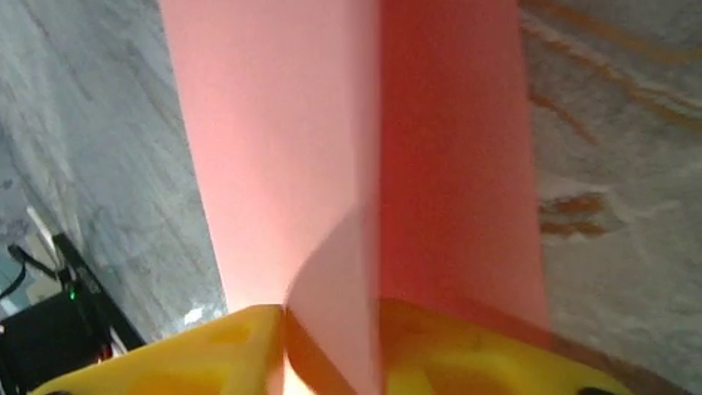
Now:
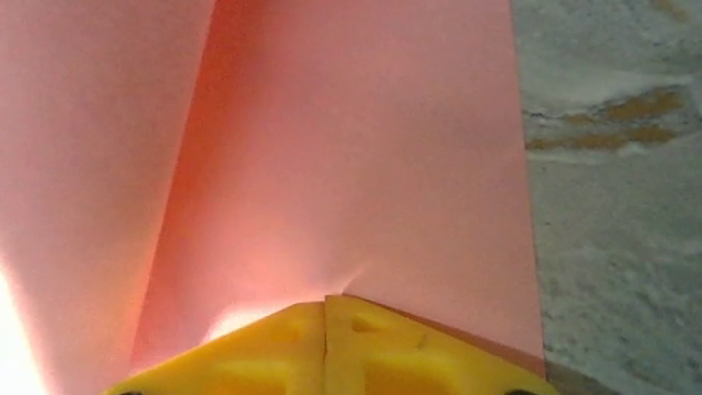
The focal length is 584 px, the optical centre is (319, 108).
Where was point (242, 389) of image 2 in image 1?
moved
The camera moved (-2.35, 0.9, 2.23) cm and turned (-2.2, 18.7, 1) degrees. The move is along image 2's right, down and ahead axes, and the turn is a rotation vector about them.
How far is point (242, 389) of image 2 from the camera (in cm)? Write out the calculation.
Same point in image 1: it moved, so can't triangulate
Depth by eye ≈ 7.2 cm
